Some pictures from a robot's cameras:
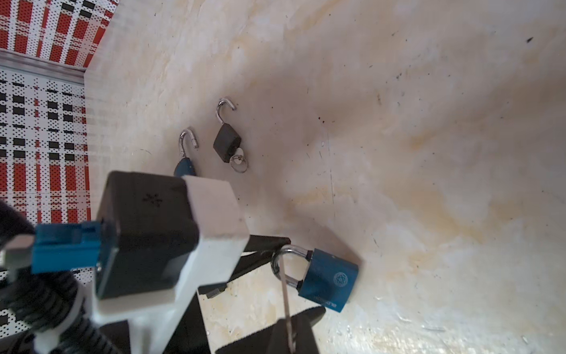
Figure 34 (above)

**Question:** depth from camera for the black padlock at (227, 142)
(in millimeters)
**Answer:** 294

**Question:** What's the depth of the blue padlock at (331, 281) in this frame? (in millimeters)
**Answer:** 193

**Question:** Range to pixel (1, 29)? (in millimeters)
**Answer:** 654

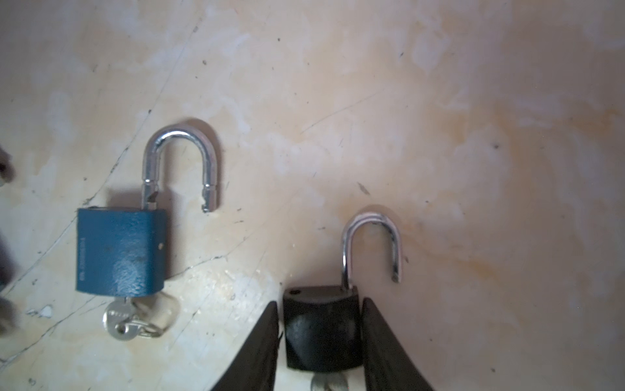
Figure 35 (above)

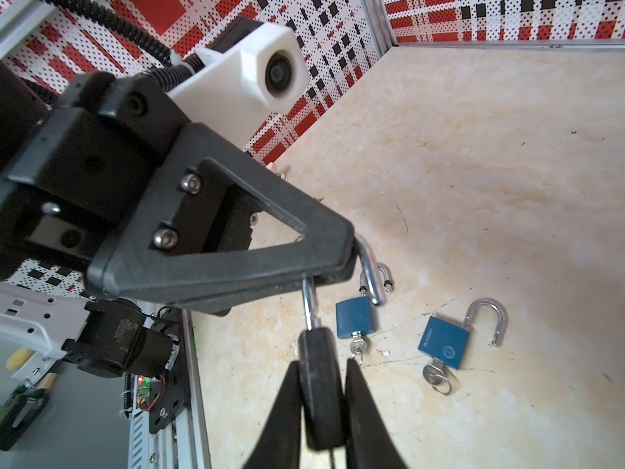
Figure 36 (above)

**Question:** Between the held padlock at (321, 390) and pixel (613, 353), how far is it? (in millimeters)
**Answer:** 262

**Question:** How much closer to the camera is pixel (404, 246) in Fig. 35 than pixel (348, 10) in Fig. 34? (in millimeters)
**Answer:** 114

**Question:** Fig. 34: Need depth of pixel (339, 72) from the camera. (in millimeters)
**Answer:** 215

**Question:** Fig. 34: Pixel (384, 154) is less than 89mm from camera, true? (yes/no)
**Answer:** no

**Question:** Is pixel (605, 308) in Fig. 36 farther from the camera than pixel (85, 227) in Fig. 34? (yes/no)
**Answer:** yes

